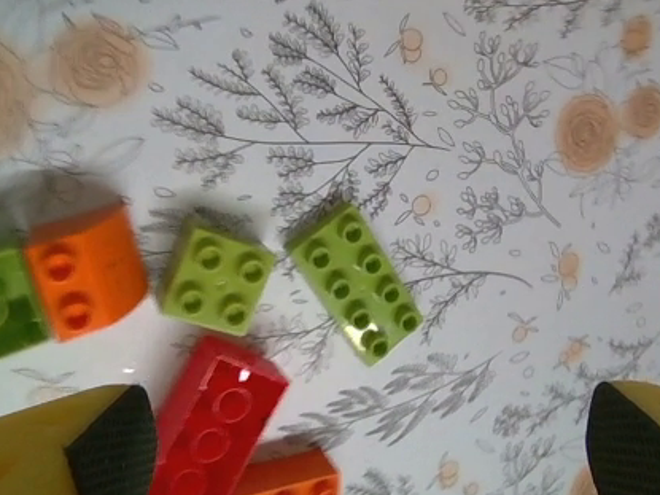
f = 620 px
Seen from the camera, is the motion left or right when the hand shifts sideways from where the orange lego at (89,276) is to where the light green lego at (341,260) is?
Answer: Right
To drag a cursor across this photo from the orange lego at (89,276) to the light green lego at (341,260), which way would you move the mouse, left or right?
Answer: Right
